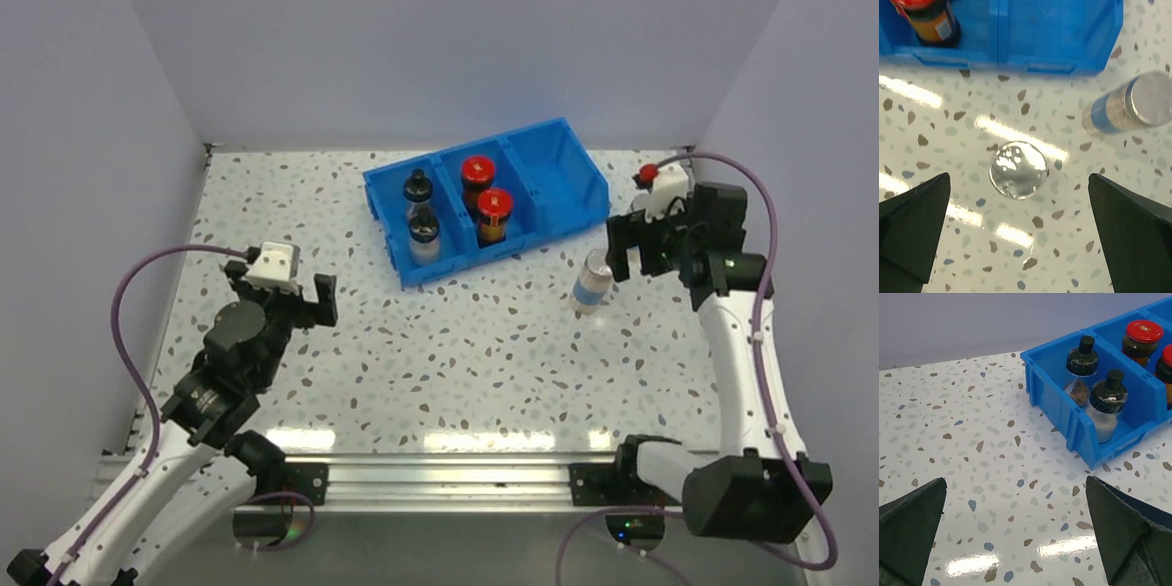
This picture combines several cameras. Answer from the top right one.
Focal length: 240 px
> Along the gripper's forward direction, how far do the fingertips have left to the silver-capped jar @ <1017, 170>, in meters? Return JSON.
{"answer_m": 0.052}
